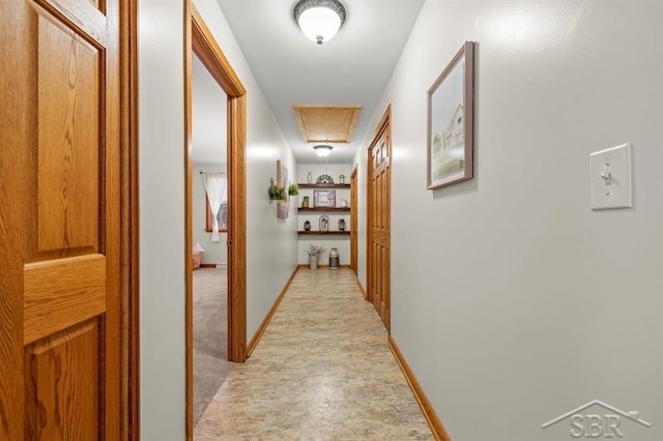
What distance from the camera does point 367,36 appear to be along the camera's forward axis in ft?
7.39

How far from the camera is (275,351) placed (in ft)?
8.72

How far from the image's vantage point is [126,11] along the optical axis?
103cm

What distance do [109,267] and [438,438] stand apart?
5.45ft

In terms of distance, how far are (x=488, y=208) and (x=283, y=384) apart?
1756 mm

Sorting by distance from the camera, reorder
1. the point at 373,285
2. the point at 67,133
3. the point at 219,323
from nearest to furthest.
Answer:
the point at 67,133, the point at 219,323, the point at 373,285

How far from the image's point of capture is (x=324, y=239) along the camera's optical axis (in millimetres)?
7242

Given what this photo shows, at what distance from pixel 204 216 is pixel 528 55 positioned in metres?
7.57

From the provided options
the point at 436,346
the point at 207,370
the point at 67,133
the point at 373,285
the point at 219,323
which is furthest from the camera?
the point at 373,285

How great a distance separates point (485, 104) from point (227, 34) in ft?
5.73

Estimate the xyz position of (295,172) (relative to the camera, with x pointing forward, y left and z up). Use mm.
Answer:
(6707, 758, 1022)

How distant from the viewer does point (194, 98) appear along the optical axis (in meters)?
3.61

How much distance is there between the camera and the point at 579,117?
73cm

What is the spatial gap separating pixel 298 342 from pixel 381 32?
2581 mm

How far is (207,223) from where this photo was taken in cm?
755

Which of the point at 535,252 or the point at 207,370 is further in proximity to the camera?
the point at 207,370

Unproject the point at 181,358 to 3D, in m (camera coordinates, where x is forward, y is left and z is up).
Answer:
(1.43, 0.68, -0.62)

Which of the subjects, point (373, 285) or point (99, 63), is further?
point (373, 285)

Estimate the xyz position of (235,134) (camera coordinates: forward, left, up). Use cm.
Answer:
(241, 73, 66)

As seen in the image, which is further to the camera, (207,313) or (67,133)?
(207,313)

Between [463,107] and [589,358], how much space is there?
3.24ft

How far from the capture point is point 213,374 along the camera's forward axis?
2.27 meters

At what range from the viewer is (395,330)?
2.64 m
